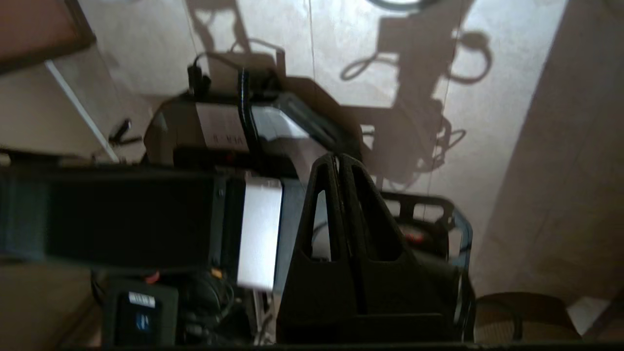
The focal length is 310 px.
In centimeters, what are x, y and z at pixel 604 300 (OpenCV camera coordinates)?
(88.5, 37.4, 93.7)

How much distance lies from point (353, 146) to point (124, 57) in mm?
678

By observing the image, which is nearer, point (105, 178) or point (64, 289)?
point (105, 178)

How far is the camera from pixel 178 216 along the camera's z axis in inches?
14.36

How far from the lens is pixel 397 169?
0.859 m

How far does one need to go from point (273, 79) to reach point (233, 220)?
1.370 ft

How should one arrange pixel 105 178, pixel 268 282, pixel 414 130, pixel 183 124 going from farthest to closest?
pixel 414 130 > pixel 183 124 > pixel 268 282 > pixel 105 178

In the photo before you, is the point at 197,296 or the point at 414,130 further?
the point at 414,130

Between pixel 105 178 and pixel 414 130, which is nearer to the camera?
pixel 105 178

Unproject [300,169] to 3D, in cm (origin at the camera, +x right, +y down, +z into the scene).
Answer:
(-2.5, -1.4, 61.7)

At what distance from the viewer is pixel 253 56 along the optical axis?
769mm

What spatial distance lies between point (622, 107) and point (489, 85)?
0.263m

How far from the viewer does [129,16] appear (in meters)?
0.789

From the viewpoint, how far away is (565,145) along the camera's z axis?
0.707 meters

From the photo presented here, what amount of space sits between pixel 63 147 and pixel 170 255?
879 millimetres

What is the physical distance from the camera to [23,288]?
0.792m

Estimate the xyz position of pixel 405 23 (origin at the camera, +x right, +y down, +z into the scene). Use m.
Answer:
(0.193, -0.320, 0.647)

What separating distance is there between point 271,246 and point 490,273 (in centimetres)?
88.8

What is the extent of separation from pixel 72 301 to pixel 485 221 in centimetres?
121.9

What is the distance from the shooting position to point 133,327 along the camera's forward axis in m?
0.443

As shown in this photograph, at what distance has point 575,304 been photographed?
97.7 centimetres

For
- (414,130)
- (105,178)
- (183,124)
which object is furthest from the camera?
(414,130)

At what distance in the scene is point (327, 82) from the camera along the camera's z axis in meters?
0.761
